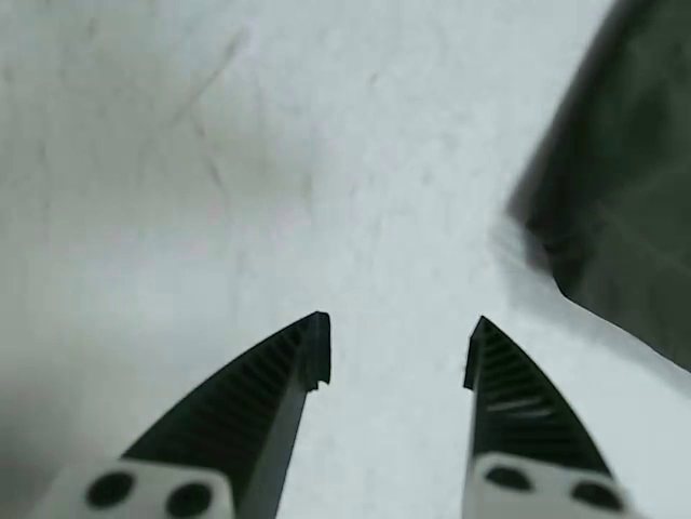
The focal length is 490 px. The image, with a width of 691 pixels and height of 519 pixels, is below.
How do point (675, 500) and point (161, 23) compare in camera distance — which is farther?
point (675, 500)

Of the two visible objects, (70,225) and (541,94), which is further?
(541,94)

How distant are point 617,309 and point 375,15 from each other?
15.9 centimetres

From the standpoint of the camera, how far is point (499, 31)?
0.22 meters

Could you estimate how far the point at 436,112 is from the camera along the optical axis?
0.21 metres

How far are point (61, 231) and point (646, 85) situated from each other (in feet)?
0.81

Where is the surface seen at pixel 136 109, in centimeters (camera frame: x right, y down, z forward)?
(-8.5, -5.8, 18.8)

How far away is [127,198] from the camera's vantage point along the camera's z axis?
188mm

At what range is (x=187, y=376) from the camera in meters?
0.19

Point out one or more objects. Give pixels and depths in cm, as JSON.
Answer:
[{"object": "green shirt", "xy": [631, 207], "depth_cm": 20.0}]

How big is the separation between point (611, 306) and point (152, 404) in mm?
189

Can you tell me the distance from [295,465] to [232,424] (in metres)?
0.12

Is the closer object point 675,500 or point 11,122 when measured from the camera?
point 11,122

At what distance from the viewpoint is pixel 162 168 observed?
7.48 inches

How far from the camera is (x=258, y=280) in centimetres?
19.7

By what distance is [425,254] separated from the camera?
210mm

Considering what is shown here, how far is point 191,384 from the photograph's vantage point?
19.2 centimetres

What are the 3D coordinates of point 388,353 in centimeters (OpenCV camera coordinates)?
(1.3, 3.9, 20.6)
